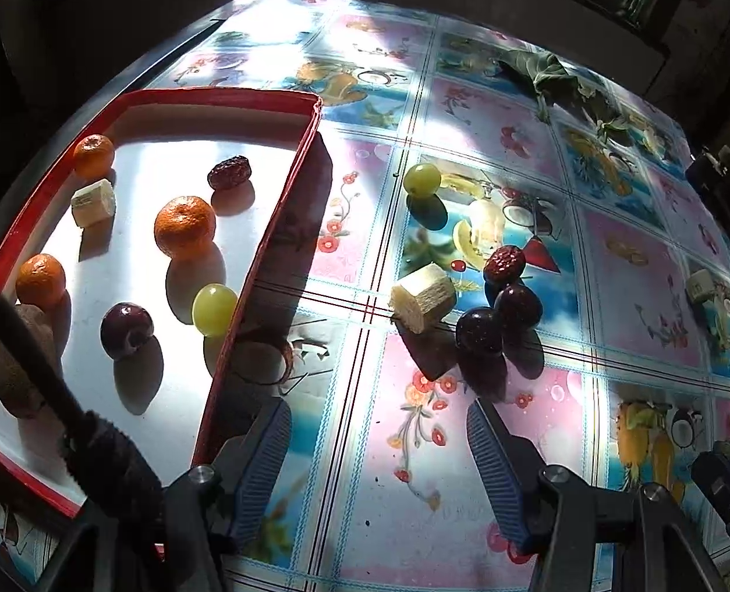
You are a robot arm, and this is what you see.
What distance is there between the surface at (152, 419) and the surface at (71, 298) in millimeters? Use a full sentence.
A straight line from the surface at (152, 419) to the surface at (71, 298) would be 101 millimeters long.
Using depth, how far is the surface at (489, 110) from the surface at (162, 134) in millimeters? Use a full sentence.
The direct distance between the surface at (489, 110) and the surface at (162, 134) works out to 302 millimeters.
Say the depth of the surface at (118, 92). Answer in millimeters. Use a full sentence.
From the viewpoint of this photo, the surface at (118, 92) is 276 millimeters away.
